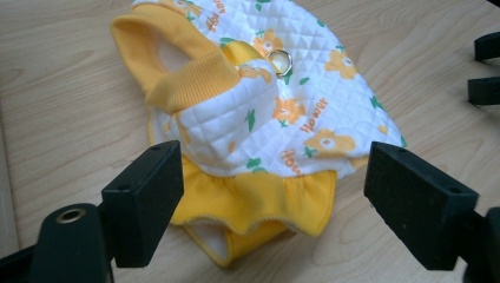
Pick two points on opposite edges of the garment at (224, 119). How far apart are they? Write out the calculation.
Actual size ≈ 15.1 cm
Edges: (149, 143), (360, 76)
Apparent size = √((360 - 149)² + (143 - 76)²) = 221 px
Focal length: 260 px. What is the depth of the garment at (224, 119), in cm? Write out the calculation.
Distance from the camera = focal length · actual size / apparent size = 260 · 15.1 / 221 = 17.8 cm
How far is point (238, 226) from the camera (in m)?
0.12
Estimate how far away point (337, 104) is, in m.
0.17
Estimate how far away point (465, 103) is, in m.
0.22
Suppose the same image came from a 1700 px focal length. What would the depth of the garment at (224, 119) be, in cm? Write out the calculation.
Distance from the camera = focal length · actual size / apparent size = 1700 · 15.1 / 221 = 116.2 cm
